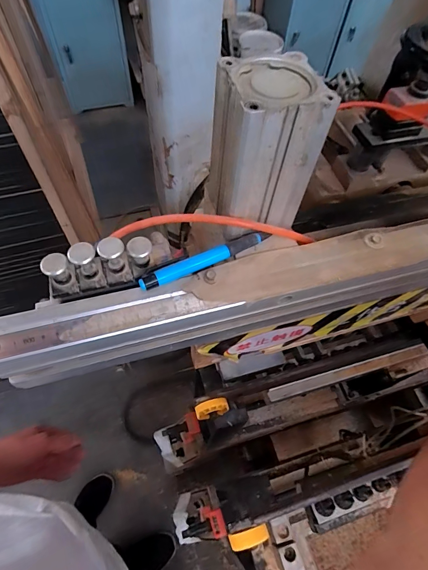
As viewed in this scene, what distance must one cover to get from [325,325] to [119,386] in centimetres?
124.9

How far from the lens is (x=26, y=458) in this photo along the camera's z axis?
0.503 meters

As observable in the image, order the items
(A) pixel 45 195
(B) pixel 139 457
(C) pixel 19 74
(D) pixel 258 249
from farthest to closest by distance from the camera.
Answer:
(B) pixel 139 457, (A) pixel 45 195, (C) pixel 19 74, (D) pixel 258 249

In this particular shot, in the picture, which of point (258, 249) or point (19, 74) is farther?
point (19, 74)

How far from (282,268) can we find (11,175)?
0.475 meters

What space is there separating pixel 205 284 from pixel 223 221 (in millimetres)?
53

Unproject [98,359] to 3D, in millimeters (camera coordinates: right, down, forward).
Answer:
(-103, 67, 295)

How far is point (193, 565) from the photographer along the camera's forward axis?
1.140 m

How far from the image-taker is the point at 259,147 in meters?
0.218

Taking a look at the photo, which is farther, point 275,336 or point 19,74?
point 19,74

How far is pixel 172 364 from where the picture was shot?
1.497m

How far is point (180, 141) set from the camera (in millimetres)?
791

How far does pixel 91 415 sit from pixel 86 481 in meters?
0.241

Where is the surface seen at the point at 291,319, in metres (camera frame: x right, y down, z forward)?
(0.082, 0.036, 0.349)

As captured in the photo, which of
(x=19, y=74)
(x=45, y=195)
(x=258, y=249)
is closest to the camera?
(x=258, y=249)

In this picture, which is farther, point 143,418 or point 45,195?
point 143,418

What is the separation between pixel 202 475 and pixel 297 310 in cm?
119.1

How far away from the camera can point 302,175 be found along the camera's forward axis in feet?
0.813

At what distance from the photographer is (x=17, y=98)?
0.436m

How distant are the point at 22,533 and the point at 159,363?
1194 mm

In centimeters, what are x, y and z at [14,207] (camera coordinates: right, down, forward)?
(-34.8, -13.6, 57.6)

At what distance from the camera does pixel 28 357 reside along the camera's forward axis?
0.248m

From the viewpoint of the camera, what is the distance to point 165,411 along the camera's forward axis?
142.7 cm
